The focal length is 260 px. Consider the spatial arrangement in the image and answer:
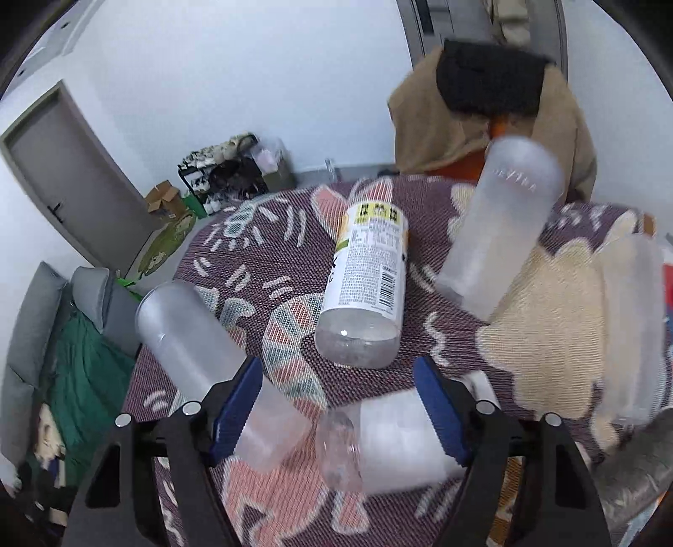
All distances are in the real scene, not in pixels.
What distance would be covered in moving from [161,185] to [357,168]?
1.887 metres

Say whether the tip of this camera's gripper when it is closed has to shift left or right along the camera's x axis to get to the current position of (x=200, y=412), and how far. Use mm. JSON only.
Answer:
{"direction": "left", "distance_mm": 45}

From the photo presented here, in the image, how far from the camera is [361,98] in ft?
3.746

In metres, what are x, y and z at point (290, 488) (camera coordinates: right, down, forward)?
(-0.037, 0.164, 0.162)

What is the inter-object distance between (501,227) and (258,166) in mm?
1612

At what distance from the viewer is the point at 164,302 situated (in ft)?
0.665

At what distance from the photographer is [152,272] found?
177.9cm

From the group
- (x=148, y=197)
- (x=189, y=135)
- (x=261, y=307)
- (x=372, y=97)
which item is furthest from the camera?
(x=148, y=197)

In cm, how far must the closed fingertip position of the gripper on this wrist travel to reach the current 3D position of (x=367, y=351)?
4.9

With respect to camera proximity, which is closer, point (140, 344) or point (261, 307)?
point (261, 307)

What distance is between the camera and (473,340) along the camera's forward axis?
192mm

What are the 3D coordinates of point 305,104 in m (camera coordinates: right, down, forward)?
(-0.180, -1.071, 1.227)

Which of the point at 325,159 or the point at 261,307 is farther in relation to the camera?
the point at 325,159

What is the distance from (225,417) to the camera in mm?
69

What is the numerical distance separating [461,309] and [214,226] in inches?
12.59

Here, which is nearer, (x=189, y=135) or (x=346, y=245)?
(x=346, y=245)

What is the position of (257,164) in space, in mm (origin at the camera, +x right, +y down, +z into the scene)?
(-506, -792, 1463)

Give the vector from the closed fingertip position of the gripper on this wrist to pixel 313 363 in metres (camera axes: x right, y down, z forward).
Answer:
(-0.021, 0.030, 0.092)

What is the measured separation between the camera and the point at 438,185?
0.814 feet

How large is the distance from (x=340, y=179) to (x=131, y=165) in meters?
2.022

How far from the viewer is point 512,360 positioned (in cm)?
17.1

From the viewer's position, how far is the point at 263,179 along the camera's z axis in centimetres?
151.6

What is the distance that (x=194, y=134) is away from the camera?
1444 mm

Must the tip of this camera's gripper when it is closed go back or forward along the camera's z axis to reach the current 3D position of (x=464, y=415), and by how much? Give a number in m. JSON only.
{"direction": "back", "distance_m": 0.059}

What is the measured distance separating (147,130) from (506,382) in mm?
2463

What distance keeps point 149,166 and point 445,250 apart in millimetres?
2600

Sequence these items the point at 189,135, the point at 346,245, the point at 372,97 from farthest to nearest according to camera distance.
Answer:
the point at 189,135, the point at 372,97, the point at 346,245
